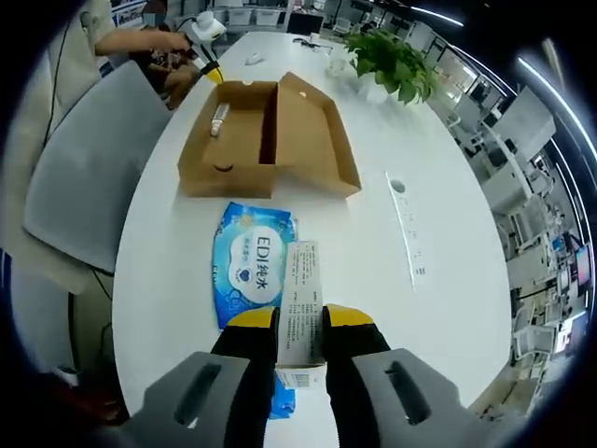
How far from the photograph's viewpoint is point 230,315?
0.746 feet

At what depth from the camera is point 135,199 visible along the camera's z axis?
0.293 m

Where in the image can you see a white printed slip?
[300,289]

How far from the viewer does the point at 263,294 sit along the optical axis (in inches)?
9.83

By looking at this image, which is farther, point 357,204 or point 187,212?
point 357,204

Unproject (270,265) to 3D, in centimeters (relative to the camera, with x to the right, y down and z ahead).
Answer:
(-4.0, 6.3, 26.8)

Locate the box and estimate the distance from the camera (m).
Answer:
[238, 149], 0.386 m

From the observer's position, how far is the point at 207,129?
367 millimetres

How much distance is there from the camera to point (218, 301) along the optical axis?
0.232 meters

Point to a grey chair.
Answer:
(84, 168)

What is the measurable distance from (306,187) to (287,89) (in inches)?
10.54

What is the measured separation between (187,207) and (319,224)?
24.2 cm

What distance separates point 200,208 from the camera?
316 mm

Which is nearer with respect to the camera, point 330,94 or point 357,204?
point 357,204

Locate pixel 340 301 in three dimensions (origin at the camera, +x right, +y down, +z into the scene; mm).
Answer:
(68, 132, 295)

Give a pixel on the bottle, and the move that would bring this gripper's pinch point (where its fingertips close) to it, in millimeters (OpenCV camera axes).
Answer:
(219,119), offset (-195, -287, 256)

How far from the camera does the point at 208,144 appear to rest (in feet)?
1.245

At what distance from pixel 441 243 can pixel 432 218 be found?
0.067 m

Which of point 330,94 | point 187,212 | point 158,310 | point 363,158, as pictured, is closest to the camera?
point 158,310

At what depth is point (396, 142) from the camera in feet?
1.744

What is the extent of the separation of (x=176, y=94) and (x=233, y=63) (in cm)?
76.8

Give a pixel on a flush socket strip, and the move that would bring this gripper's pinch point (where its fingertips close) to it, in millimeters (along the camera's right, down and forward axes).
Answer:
(409, 233), offset (228, -27, 254)
